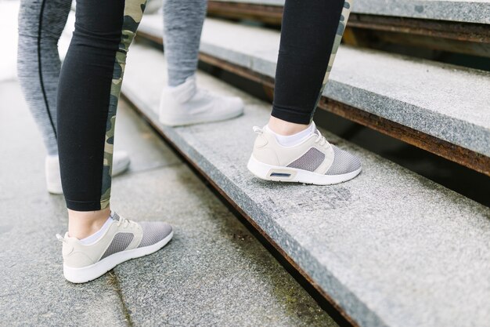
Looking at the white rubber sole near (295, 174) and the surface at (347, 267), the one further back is the white rubber sole near (295, 174).
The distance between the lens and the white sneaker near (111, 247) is 1.48 m.
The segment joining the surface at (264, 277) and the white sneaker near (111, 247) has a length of 0.36 m.
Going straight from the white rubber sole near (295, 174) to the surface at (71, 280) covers 0.56 m.
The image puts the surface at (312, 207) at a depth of 1.41 m.
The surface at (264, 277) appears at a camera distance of 1.50 m.
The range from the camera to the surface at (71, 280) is 1.47 m.
